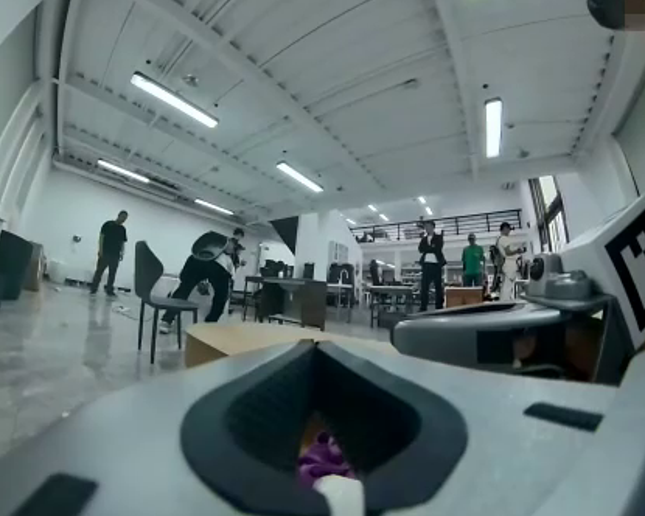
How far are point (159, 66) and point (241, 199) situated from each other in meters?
3.796

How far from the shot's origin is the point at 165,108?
248.5cm

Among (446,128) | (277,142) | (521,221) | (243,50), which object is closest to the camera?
(243,50)

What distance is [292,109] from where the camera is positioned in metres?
2.494

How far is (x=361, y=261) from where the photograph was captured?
16.863 ft

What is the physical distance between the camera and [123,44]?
1407mm

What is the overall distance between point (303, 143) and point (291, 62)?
1.514m

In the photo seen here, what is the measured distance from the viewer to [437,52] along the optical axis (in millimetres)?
1664

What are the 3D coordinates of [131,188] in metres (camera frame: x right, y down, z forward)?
(-4.065, -1.374, 3.993)

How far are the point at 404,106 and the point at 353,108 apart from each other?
2.137 ft

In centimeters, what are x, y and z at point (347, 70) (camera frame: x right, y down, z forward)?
(28.5, -197.8, 203.5)

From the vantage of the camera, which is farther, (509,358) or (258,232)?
(258,232)

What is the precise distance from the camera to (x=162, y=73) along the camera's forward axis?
1932 mm

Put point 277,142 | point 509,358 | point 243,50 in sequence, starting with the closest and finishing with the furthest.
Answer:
1. point 509,358
2. point 243,50
3. point 277,142

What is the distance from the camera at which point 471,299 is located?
3.464m

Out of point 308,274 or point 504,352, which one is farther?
point 308,274

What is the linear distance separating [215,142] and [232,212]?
6.964 feet

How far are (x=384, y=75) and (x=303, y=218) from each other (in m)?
3.380

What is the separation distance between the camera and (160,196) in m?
4.355

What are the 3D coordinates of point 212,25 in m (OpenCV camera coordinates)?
(-1.030, -2.148, 1.439)

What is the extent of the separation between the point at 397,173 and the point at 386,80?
221.6cm

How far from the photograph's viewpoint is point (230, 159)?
387.0cm

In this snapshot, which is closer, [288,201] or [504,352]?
[504,352]
